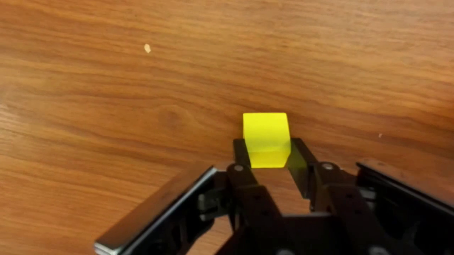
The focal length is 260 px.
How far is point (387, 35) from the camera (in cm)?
15.7
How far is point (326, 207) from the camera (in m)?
0.104
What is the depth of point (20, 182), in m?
0.203
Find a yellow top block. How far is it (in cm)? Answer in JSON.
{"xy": [265, 125], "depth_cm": 16.5}
